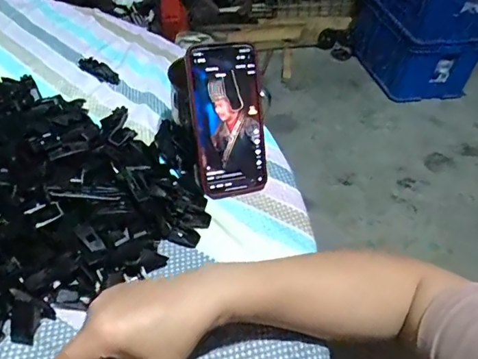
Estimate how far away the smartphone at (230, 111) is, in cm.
44.9
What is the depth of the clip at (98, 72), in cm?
61.2
